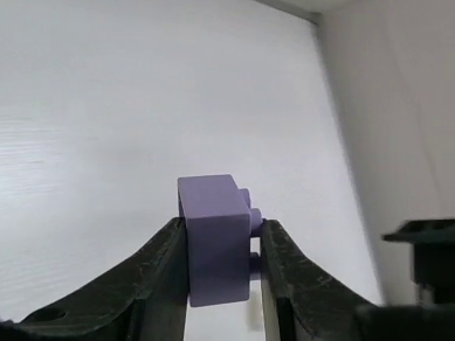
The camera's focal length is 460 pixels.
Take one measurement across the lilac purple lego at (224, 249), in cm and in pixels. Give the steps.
Actual size ≈ 4.4 cm
Edges: (216, 176), (231, 301)
Size in the image = sqrt((231 - 216)^2 + (301 - 176)^2) = 126 px
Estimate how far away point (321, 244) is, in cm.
84.5
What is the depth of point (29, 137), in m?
0.439
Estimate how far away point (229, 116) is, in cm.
70.5
